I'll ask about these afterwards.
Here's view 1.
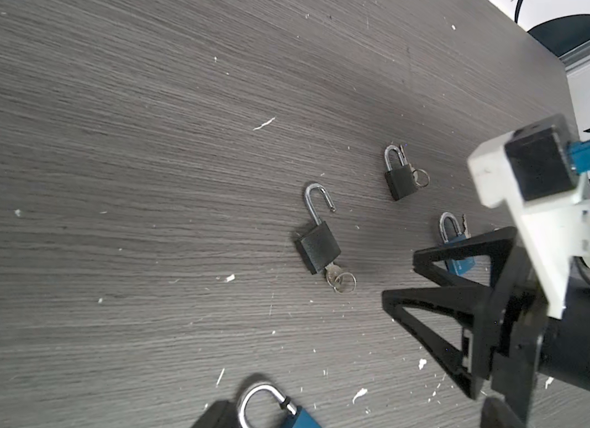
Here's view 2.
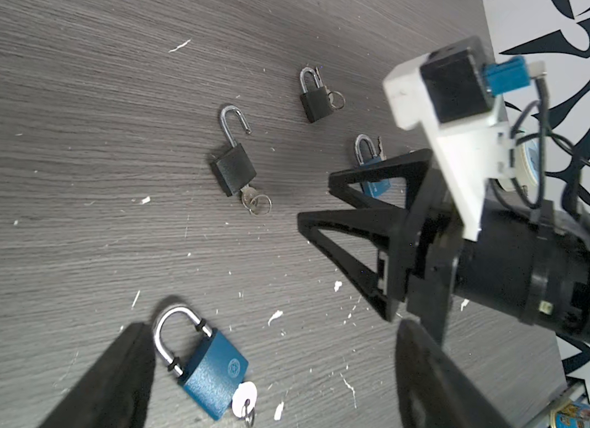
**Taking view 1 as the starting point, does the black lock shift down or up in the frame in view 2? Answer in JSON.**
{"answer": "up"}

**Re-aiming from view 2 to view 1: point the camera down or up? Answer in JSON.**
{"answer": "up"}

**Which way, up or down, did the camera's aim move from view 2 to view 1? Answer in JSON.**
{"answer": "up"}

